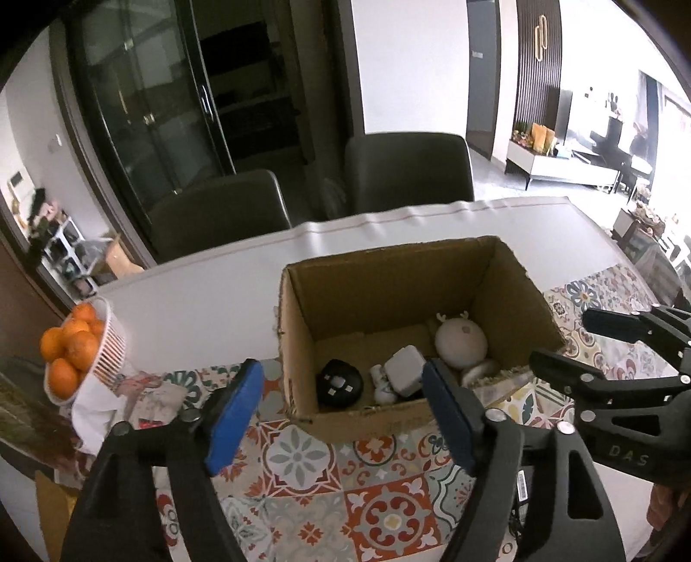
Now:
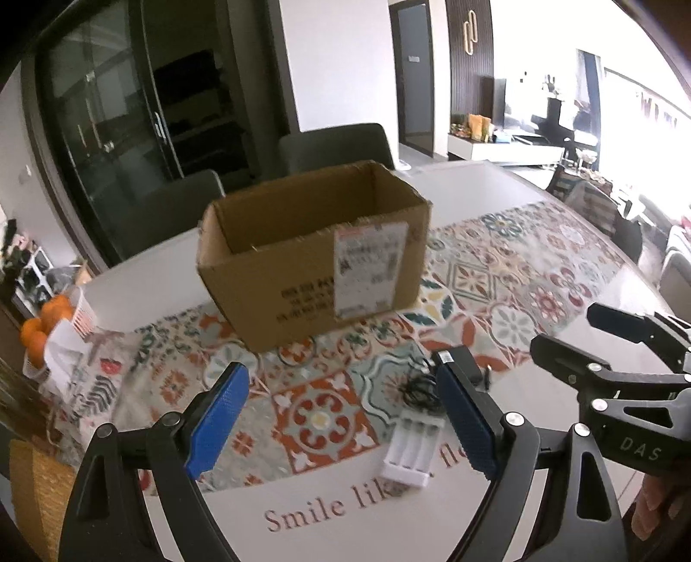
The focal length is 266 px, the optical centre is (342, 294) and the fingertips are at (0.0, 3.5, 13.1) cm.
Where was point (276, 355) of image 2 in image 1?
[352, 450]
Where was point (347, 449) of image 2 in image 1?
[412, 547]
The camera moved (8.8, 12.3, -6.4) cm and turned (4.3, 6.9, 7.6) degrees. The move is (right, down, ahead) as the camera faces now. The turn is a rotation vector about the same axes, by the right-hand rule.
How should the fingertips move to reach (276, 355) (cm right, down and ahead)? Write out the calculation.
Match in image 1: (352, 450)
Lens distortion: too large to triangulate
Depth ≈ 32.3 cm
Right of the camera ≈ -8.3 cm
Down from the camera ≈ 7.8 cm
Offset = (right, down, depth) - fingertips = (-8.3, 7.8, 32.3) - (0.0, 3.5, 13.1) = (-8.3, 4.3, 19.2) cm
If I closed now, would that point be between the fingertips? no
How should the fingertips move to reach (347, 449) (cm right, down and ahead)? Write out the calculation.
Match in image 1: (412, 547)
Lens distortion: too large to triangulate
Depth ≈ 23.7 cm
Right of the camera ≈ 0.5 cm
Down from the camera ≈ 15.8 cm
Offset = (right, down, depth) - fingertips = (0.5, 15.8, 23.7) - (0.0, 3.5, 13.1) = (0.5, 12.3, 10.6) cm
If I closed now, would that point be between the fingertips? no
